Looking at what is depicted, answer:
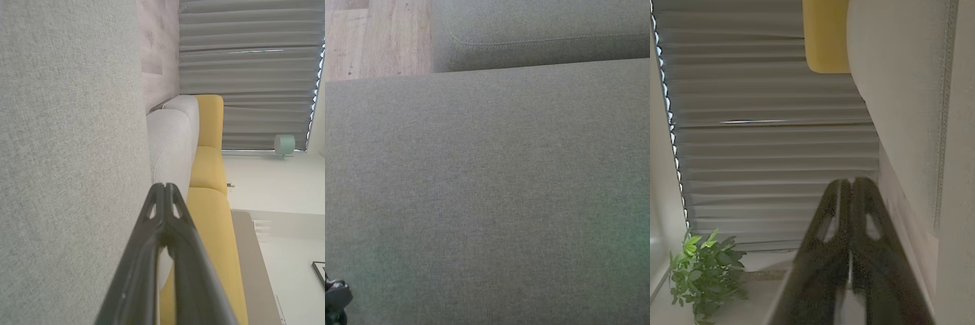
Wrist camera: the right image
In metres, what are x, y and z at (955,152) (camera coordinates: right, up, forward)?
(0.138, 0.010, 0.373)

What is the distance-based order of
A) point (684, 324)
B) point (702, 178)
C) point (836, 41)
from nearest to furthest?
point (836, 41) < point (684, 324) < point (702, 178)

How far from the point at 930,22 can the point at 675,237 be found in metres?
4.26

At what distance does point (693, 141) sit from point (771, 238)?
1.30 metres

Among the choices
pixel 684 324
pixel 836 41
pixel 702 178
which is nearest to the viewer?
pixel 836 41

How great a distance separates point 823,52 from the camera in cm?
280.1

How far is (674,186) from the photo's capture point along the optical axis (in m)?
4.16

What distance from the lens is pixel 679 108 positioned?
12.767 feet

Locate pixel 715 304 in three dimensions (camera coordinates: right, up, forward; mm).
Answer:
(-842, -1245, 3568)

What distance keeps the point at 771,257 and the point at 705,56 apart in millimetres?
2198

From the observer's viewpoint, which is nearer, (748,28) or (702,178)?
(748,28)

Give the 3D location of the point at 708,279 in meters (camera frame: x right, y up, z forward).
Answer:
(-0.895, -1.015, 3.536)

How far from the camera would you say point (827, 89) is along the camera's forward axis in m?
3.74

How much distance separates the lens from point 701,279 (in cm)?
351.6

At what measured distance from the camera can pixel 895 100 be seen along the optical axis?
2.532ft

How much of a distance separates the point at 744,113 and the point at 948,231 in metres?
3.60

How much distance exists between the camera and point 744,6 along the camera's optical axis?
352.0 centimetres

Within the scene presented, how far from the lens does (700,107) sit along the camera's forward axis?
3.87m

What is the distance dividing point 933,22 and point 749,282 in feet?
11.47

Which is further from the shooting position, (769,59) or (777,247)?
(777,247)

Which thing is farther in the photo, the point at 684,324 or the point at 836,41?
the point at 684,324

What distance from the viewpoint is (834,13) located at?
2652mm

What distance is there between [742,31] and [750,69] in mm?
336
